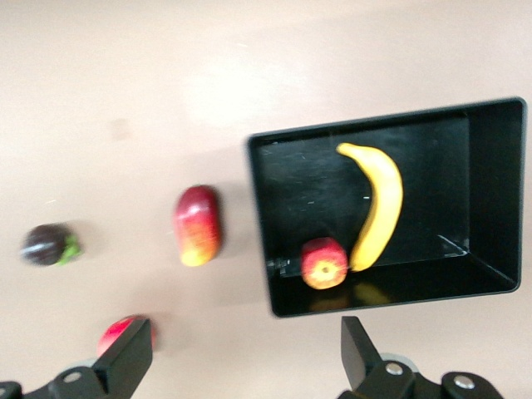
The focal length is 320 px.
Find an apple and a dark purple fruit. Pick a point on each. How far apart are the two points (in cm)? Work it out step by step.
Apple: at (324, 258), depth ≈ 44.5 cm
Dark purple fruit: at (51, 244), depth ≈ 46.5 cm
Difference across the image ≈ 39.5 cm
Depth difference = 46.5 - 44.5 = 2.0 cm
Distance = √(difference across the image² + depth difference²) = √(39.5² + 2.0²) = 39.6 cm
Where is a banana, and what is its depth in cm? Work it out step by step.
Position in the image: (379, 168)
Edge pixels: (366, 147), (379, 254)
Size in pixels = √((379 - 366)² + (254 - 147)²) = 108 px
Physical size ≈ 15.8 cm
Distance from the camera = focal length · physical size / size in pixels = 320 · 15.8 / 108 = 46.8 cm
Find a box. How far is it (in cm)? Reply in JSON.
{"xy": [453, 247], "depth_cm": 49.8}
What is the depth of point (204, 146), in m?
0.474
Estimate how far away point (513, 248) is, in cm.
40.3
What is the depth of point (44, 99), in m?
0.465
